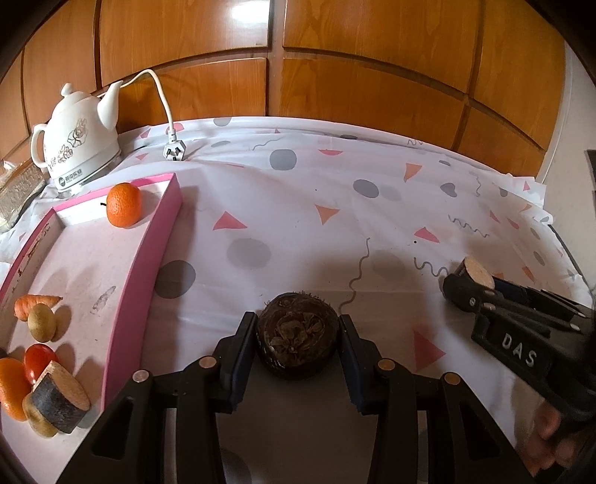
How far is it from the orange @ (124, 205) over to the patterned tablecloth @ (335, 194)? Use mm. Roughly is fine. Spell it out.
Answer:
One hundred ninety-seven millimetres.
Distance of the orange @ (124, 205) from camera < 60 millimetres? Answer yes or no.
Answer:
No.
With pixel (262, 429) as zero, what's the depth of the tray @ (164, 238)? Use mm. Roughly is fine. Spell it out.
Answer:
Sixty-four millimetres.
Let me check the distance from pixel (198, 370) to pixel (262, 429). Use mm. Roughly is fine. Spell it out.
Answer:
Forty-three millimetres.
Which one is farther, camera-wise: the patterned tablecloth @ (335, 194) or pixel (334, 432)?
Answer:
The patterned tablecloth @ (335, 194).
